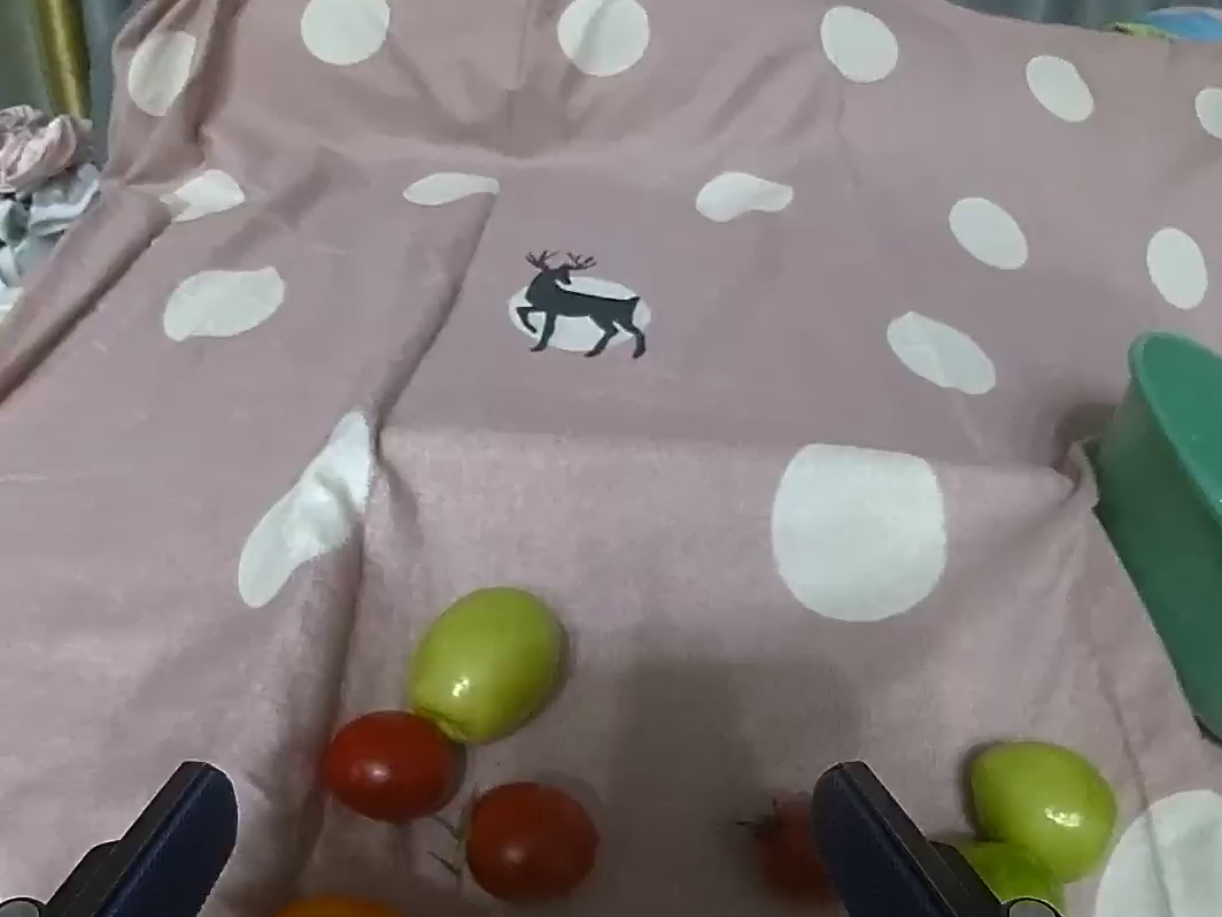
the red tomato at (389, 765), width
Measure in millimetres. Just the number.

34

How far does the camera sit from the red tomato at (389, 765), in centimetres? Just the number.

16.4

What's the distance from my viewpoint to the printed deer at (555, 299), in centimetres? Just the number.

33.7

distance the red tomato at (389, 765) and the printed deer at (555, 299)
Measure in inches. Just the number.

10.0

